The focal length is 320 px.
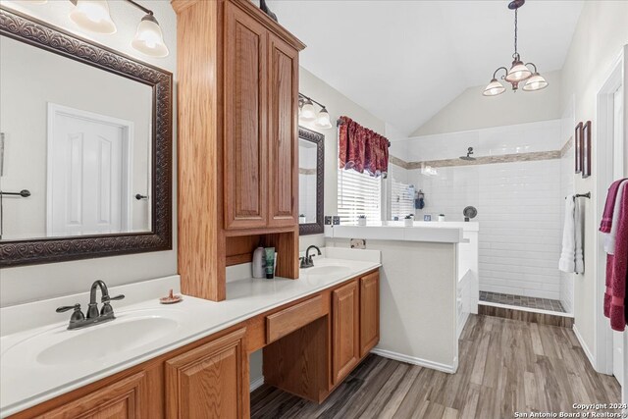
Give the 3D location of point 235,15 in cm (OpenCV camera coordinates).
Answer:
(-42, -104, 173)

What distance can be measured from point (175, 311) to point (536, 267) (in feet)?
15.8

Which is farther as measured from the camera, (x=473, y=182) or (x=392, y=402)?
(x=473, y=182)

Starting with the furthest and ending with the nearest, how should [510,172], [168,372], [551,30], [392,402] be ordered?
[510,172], [551,30], [392,402], [168,372]

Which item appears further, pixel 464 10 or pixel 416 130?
pixel 416 130

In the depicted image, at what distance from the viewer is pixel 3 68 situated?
4.00 feet

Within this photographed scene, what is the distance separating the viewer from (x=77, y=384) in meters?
0.91

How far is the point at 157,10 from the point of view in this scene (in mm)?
1734

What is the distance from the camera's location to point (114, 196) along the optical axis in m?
1.56

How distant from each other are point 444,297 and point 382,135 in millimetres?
2513

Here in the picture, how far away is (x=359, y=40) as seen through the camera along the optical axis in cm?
296

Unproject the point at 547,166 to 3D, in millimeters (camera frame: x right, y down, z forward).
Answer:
(3210, -595, 4473)

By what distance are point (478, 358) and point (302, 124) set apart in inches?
99.7

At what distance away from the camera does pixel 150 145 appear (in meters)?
1.69

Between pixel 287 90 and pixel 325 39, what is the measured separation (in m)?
0.95

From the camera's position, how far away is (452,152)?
203 inches

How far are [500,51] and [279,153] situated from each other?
3771mm

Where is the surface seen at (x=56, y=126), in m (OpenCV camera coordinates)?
(-1.08, -0.35, 1.36)

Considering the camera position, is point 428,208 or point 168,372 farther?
point 428,208

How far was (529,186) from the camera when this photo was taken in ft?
15.1

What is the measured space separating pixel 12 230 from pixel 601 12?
4.01 metres

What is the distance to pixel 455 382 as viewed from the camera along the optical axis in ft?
7.92

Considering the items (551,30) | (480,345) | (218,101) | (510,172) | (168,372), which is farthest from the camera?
(510,172)
